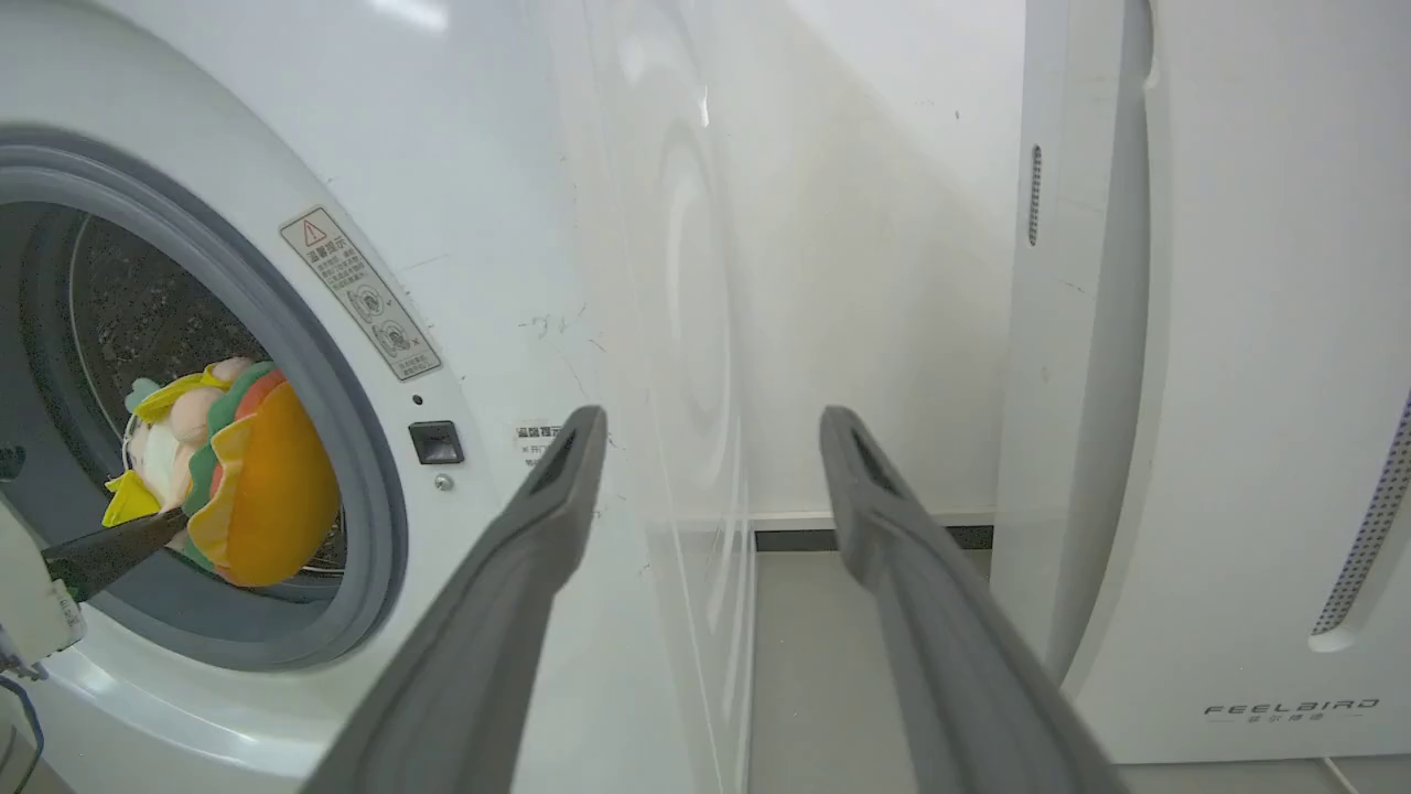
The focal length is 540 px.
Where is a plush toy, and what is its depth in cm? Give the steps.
Pixel: (223, 448)
Opposite edges: (207, 567), (253, 363)
Size in the image = sqrt((253 - 207)^2 + (567 - 363)^2) = 209 px
Real size: about 12.7 cm
Depth = focal length * real size / size in the image = 540 * 12.7 / 209 = 32.8 cm
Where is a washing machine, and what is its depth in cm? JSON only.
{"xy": [443, 139], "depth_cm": 18.7}
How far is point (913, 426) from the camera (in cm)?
75.2
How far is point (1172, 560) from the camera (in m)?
0.389
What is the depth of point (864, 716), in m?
0.602
